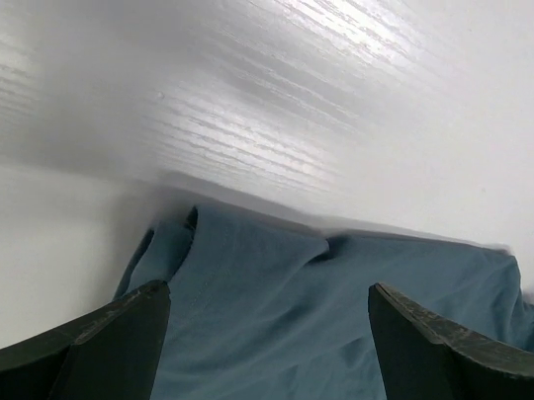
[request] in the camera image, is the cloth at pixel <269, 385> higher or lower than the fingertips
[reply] Lower
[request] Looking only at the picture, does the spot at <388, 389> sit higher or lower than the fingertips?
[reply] Lower
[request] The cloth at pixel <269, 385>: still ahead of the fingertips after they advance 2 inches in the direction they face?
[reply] No
